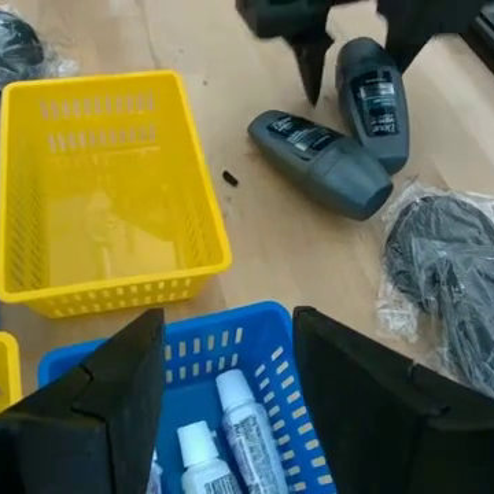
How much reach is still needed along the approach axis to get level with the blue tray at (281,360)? roughly 7.9 cm
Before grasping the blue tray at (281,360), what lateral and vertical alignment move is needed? 3.4 cm right / 6.4 cm down
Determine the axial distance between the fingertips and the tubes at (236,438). roughly 6.9 cm
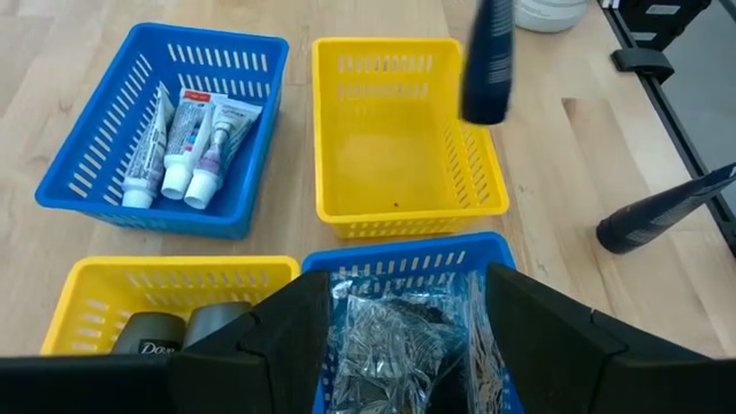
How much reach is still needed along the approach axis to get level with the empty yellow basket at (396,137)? roughly 21.5 cm
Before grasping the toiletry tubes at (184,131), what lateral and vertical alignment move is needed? 14.8 cm left / 1.7 cm up
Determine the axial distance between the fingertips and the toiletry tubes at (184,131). roughly 17.9 cm
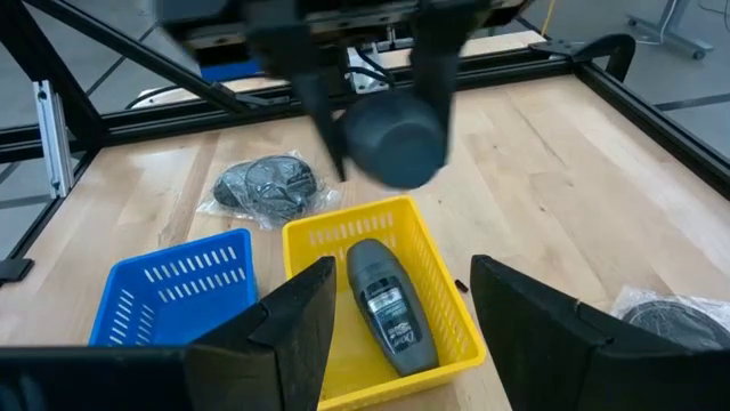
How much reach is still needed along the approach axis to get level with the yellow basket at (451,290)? roughly 11.9 cm
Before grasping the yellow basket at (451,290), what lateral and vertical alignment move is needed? 4.6 cm right / 8.4 cm down
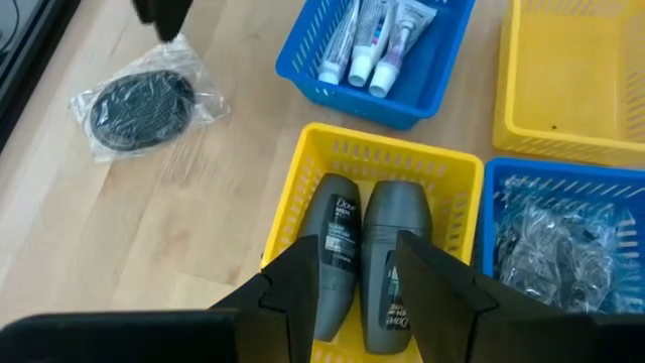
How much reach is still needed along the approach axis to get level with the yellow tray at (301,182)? roughly 10.5 cm
